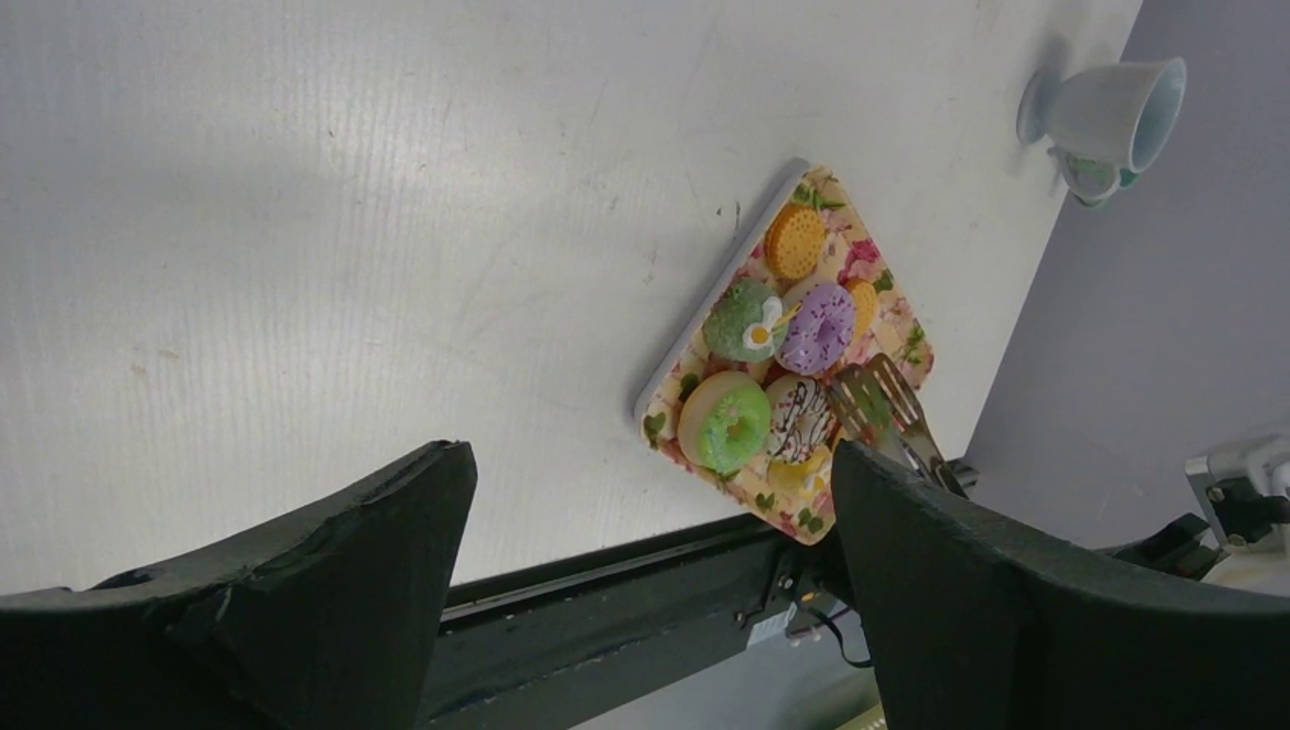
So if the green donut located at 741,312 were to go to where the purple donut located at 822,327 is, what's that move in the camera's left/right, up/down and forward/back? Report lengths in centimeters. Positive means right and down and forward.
[6.1, 0.6, 4.3]

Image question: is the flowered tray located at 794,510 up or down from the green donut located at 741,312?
down

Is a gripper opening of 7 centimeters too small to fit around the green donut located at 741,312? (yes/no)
No

